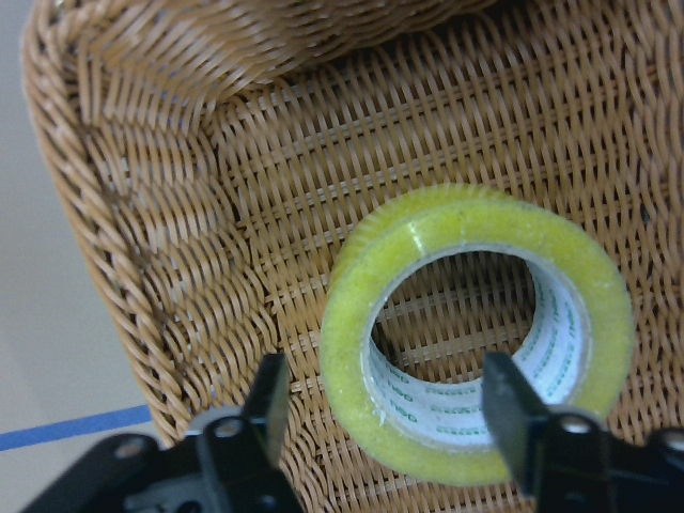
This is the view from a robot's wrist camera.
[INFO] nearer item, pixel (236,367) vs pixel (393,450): pixel (393,450)
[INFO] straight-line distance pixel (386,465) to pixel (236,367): 77 mm
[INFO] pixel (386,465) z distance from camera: 189 mm
